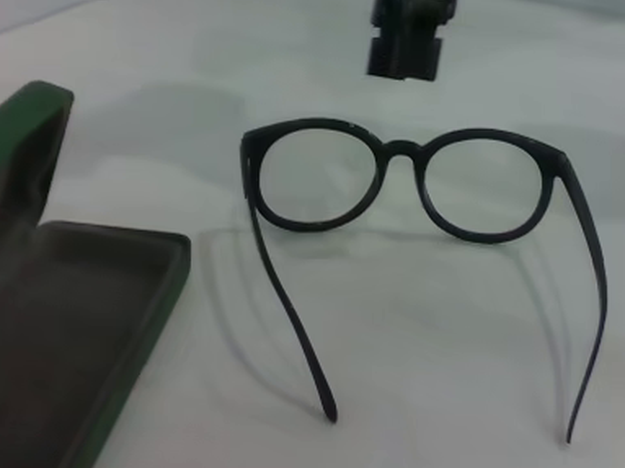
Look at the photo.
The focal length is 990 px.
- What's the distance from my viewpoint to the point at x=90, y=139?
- 53.8 centimetres
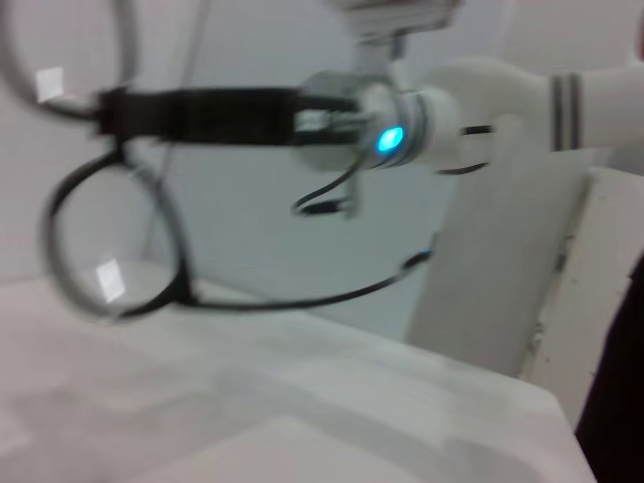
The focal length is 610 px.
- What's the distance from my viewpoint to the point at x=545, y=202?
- 178.5 centimetres
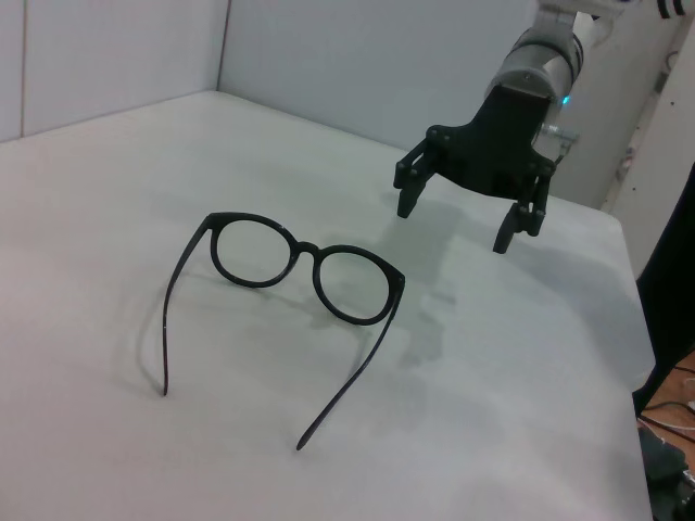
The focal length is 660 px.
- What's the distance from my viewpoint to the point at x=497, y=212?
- 76.5 centimetres
